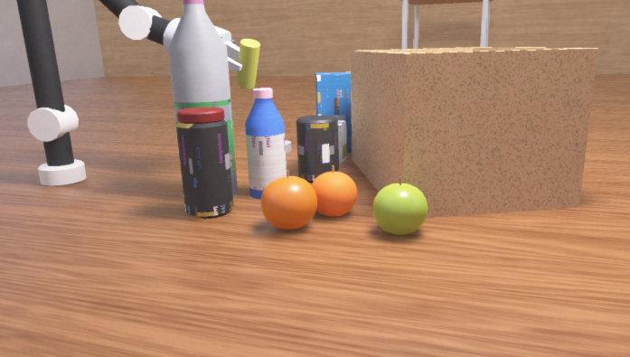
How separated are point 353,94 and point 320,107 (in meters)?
0.124

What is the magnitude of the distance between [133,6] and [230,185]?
1.306 feet

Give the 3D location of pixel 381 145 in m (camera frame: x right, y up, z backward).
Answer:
(0.104, 0.052, -0.775)

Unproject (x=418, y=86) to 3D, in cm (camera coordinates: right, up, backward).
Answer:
(13.3, 11.7, -63.6)

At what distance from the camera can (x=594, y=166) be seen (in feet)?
3.040

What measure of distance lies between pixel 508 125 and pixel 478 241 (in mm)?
172

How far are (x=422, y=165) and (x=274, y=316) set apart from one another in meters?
0.315

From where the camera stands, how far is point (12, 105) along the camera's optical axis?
90.82 inches

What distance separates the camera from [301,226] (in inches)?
25.48

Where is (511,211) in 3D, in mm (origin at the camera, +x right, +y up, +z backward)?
(276, -47, -696)

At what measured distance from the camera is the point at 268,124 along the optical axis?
762mm

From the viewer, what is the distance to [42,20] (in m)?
0.851

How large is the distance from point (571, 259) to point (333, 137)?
1.435ft

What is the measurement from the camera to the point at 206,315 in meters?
0.453

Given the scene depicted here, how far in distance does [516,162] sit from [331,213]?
0.263 metres

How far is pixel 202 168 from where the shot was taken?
0.685 meters

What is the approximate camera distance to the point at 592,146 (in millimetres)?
1095

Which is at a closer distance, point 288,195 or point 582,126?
point 288,195

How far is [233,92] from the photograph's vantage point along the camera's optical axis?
2625 millimetres

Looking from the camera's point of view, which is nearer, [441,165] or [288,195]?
[288,195]
